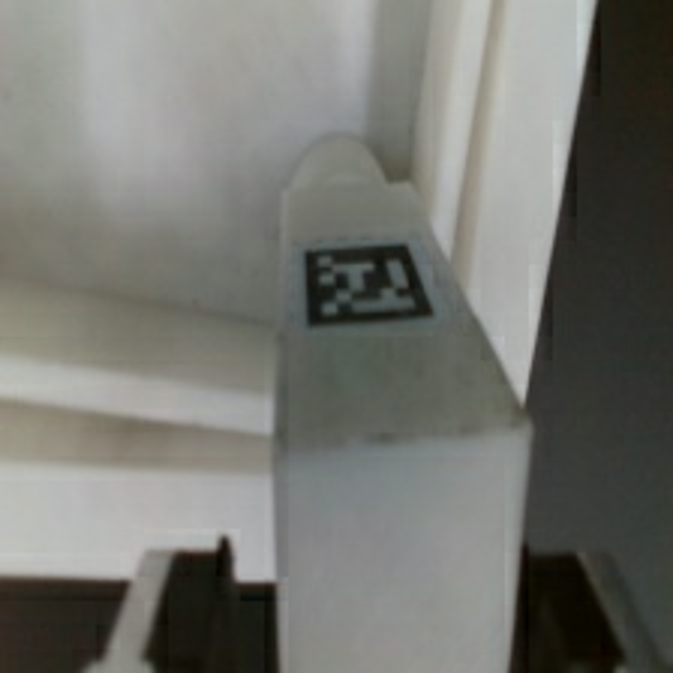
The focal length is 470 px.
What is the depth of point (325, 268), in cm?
8.1
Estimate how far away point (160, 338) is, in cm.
12.9
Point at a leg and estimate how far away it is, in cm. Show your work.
Location: (392, 422)
Edges: (277, 405), (518, 405)
Apparent size = 518 − 277 = 241 px
Real size ≈ 2.9 cm
Depth = focal length × real size ÷ apparent size = 470 × 2.9 ÷ 241 = 5.7 cm
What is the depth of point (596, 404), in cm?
16.8
